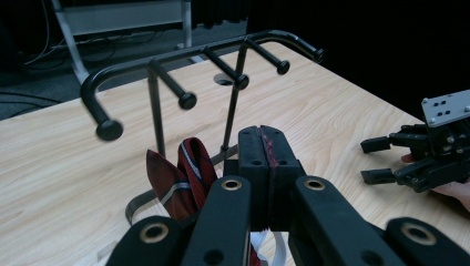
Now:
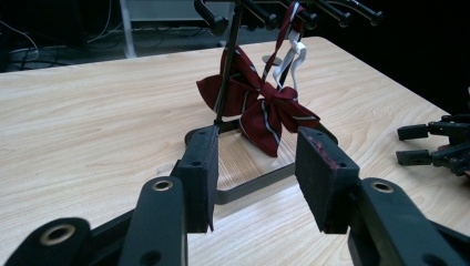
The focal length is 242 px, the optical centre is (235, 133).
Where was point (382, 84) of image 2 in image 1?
[341, 89]
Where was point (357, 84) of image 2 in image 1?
[315, 94]
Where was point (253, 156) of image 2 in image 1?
hidden
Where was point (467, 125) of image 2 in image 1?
[425, 137]
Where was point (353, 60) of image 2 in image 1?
[308, 65]
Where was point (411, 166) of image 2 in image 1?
[377, 185]
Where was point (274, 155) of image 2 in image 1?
hidden
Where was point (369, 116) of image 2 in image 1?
[331, 131]
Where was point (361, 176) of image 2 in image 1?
hidden
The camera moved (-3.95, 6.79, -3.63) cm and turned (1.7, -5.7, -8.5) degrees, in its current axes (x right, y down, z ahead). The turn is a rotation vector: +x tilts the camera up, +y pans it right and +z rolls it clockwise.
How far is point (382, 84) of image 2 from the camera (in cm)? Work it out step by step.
Match in image 1: (341, 89)
Lens distortion: small
Without the rotation = (341, 89) rotated by (-1.7, 5.7, 8.5) degrees = (376, 113)
Disparity in y = 113 - 84 = 29 px
Pixels from centre = 113 - 133 = -20 px
Depth = (focal length · move down - pixels from centre · move ahead) / disparity = (242 · 6.79 - (-20) · (-3.63)) / 29 = (1643.18 - 72.6) / 29 = 1570.58 / 29 = 54.2 cm
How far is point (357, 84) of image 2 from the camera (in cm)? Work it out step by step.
Match in image 1: (315, 94)
Lens distortion: small
Without the rotation = (315, 94) rotated by (-1.7, 5.7, 8.5) degrees = (347, 114)
Disparity in y = 114 - 84 = 30 px
Pixels from centre = 114 - 133 = -19 px
Depth = (focal length · move down - pixels from centre · move ahead) / disparity = (242 · 6.79 - (-19) · (-3.63)) / 30 = (1643.18 - 68.97) / 30 = 1574.21 / 30 = 52.5 cm
